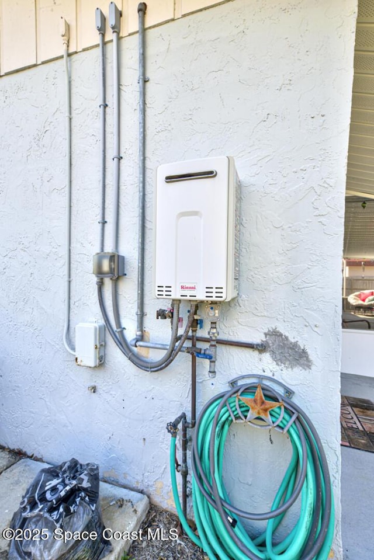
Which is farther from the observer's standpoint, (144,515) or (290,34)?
(144,515)

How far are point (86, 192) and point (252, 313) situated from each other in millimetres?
1290

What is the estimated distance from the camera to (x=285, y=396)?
1202 mm

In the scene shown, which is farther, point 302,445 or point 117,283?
point 117,283

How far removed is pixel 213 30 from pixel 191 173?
883mm

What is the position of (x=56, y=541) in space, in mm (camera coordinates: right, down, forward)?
(-545, 1097, 1057)

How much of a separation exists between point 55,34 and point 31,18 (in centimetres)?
29

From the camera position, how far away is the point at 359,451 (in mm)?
2041

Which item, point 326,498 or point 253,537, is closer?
point 326,498

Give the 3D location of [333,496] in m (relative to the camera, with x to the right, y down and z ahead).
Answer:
(0.67, 0.99, 1.16)

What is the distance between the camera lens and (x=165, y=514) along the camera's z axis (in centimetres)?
144

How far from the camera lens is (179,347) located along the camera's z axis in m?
1.22

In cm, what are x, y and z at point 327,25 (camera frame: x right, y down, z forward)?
(63, -115, 113)

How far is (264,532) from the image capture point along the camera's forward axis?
127 cm

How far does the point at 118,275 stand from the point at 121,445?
1056 mm

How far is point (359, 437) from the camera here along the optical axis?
87.9 inches

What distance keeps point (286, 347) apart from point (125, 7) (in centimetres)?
213

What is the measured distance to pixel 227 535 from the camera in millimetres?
1087

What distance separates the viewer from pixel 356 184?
3693 millimetres

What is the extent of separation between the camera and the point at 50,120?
1755 mm

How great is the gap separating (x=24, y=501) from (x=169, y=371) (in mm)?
868
